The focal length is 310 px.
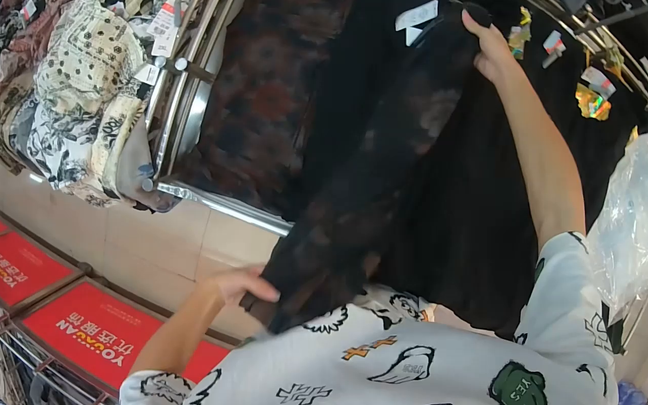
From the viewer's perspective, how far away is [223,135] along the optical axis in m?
0.629

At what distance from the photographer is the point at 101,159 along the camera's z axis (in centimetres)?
49.2

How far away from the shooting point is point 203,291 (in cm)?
41.7

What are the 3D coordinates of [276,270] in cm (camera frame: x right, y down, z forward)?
(-6.6, 9.5, 42.6)

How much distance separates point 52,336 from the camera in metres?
0.835

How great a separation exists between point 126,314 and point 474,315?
1483mm

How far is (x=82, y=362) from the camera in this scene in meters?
0.814

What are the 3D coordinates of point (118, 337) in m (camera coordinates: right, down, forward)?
(-0.917, 0.606, 1.089)

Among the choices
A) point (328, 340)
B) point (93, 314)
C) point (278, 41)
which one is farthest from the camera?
point (93, 314)

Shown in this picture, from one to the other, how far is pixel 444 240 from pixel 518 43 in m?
0.446

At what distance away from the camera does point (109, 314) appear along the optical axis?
3.858 ft

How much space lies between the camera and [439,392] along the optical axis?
22.9 centimetres

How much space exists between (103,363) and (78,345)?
150 mm

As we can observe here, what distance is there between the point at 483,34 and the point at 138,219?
1.652 meters

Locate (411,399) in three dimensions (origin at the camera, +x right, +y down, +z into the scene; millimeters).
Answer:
(81, 170, 227)

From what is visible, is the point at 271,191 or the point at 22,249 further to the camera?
the point at 22,249

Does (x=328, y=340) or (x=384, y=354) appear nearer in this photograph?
(x=384, y=354)

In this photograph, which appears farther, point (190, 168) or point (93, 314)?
point (93, 314)

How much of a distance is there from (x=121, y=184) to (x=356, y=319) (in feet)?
1.584

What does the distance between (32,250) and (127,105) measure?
1685 millimetres

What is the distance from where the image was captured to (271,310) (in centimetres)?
41.4

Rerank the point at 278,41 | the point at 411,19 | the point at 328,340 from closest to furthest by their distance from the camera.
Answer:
the point at 328,340
the point at 411,19
the point at 278,41

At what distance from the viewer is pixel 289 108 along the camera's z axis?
2.042 ft
